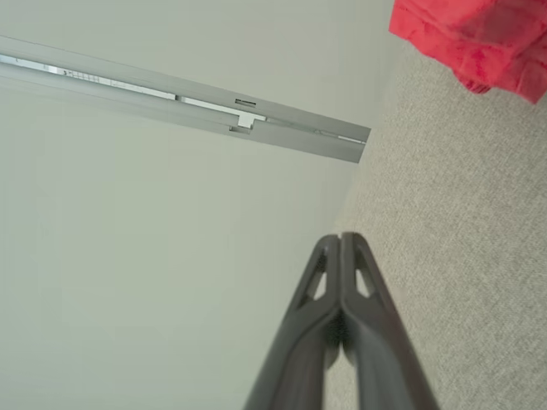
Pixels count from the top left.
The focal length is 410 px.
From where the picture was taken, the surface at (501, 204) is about 7.1 inches away.
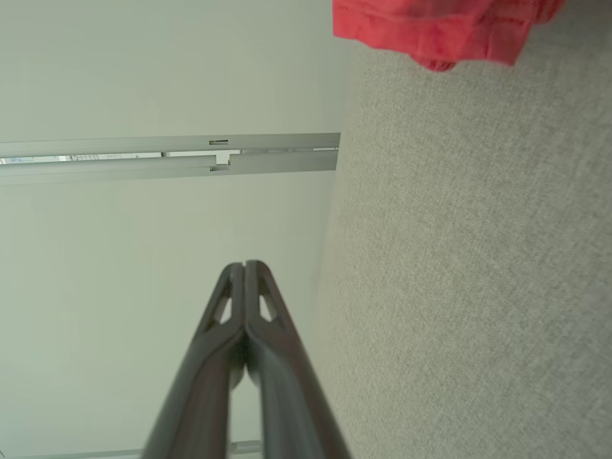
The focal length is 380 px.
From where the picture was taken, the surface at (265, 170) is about 28.8 inches away.
